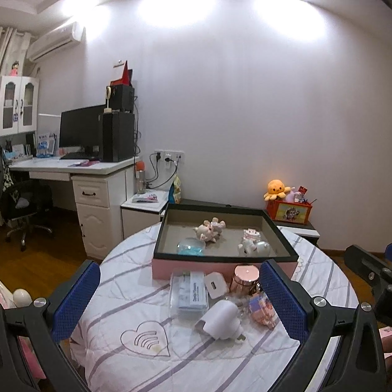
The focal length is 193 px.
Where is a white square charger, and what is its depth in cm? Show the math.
Location: (215, 282)
Edge pixels: (206, 288), (226, 281)
Apparent span = √((226 − 206)² + (288 − 281)²) = 21 px
True span ≈ 3.2 cm
Distance = focal length × true span / apparent span = 193 × 3.2 / 21 = 29.4 cm
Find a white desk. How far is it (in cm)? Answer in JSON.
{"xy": [82, 174], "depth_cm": 115.8}
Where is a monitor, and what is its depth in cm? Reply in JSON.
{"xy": [79, 129], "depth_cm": 145.5}
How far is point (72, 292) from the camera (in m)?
0.07
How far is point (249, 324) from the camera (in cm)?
24.0
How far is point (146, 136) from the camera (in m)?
1.53
